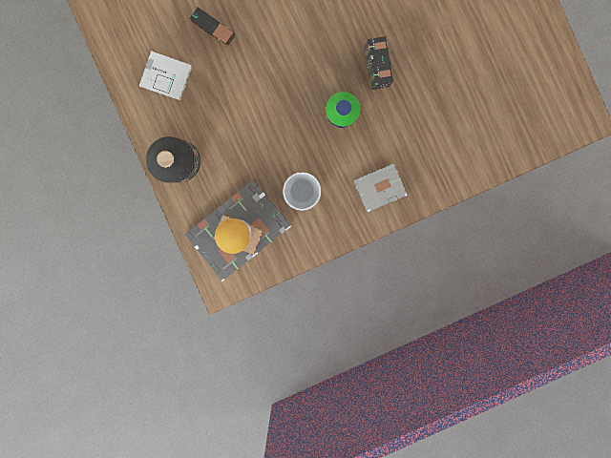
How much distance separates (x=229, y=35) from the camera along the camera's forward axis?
2.997 m

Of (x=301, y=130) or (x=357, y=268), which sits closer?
(x=301, y=130)

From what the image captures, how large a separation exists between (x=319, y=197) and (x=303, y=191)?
8.2cm

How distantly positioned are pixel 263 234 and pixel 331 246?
0.144 m

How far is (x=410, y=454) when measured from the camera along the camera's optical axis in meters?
3.723

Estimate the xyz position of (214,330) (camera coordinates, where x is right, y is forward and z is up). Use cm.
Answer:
(-22.6, 371.3, -25.2)

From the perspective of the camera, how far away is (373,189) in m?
3.046

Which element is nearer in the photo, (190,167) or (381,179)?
(190,167)

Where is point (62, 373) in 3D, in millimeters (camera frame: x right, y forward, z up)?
(-604, 3717, -359)

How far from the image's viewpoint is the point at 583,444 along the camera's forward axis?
372.2cm

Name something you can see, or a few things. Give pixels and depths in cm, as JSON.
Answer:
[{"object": "book", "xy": [246, 210], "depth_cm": 304.8}]

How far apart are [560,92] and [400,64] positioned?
0.334m

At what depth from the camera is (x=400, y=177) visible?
3073 mm

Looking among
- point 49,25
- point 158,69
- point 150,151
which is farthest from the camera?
point 49,25

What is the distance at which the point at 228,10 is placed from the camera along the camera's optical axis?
306.2 centimetres

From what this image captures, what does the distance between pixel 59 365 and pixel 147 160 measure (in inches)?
41.25

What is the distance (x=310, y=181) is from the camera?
3.053 m

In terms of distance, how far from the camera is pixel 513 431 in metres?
3.721
